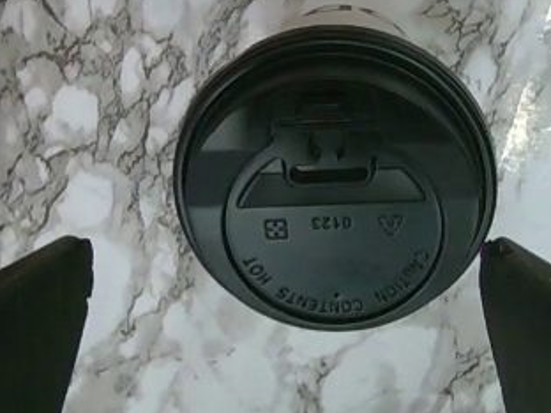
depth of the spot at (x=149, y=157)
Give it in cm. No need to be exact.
Maybe 32 cm.

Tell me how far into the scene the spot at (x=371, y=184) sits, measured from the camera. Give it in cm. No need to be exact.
18 cm, roughly.

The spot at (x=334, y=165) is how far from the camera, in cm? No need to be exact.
18 cm or so.

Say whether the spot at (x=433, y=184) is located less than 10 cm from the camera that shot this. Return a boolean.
false

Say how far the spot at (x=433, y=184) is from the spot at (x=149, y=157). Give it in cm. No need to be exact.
Close to 17 cm.

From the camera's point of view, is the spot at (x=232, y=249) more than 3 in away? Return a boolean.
true

